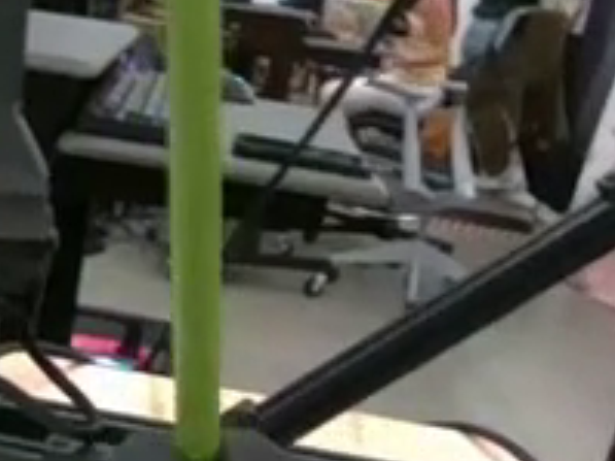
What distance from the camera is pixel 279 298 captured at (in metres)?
3.621

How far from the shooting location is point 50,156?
1.086 meters

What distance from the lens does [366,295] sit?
3.882 m

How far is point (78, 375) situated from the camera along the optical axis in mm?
633

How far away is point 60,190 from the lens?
1.109 metres

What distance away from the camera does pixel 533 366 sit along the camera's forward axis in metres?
3.500

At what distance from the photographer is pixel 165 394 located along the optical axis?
2.127ft

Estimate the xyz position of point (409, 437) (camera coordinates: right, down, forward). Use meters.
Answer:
(0.066, 0.140, 0.692)

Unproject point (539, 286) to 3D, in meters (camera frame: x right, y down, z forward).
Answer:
(0.107, 0.028, 0.510)

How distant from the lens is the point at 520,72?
3.848 m

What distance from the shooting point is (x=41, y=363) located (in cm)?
55.0
